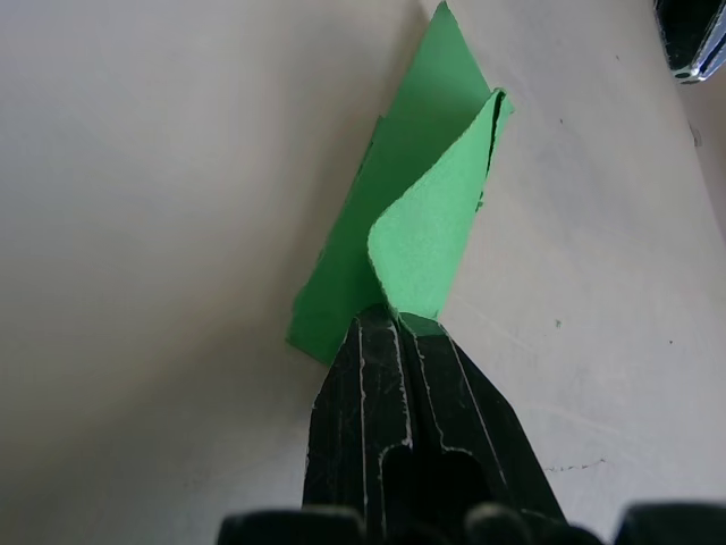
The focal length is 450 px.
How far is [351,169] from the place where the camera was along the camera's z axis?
11.7 cm

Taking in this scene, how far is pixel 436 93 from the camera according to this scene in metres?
0.149

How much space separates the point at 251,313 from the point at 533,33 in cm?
21.5

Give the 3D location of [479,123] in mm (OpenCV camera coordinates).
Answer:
(33, -41, 125)

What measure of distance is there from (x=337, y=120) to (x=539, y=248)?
3.42 inches

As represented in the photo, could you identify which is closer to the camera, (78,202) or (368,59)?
(78,202)

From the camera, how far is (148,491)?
0.068 m

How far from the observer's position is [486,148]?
0.131 metres

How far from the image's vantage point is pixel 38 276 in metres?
0.069

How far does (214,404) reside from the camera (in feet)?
0.258

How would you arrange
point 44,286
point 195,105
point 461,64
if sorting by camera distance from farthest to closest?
point 461,64 > point 195,105 > point 44,286

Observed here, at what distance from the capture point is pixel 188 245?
8.6cm

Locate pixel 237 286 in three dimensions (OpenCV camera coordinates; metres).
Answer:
(-0.025, 0.003, 0.088)

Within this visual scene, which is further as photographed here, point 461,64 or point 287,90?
point 461,64

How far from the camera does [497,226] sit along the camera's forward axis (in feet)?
0.486

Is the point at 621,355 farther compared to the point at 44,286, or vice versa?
the point at 621,355

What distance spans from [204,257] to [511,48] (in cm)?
18.0

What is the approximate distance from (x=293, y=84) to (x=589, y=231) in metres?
0.139

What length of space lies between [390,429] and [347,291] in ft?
0.143

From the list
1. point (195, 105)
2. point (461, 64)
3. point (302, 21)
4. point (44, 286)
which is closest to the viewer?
point (44, 286)

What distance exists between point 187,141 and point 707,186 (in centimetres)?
37.5

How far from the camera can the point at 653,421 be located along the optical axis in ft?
0.551

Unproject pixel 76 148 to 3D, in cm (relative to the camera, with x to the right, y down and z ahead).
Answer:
(-5.2, -2.2, 7.9)
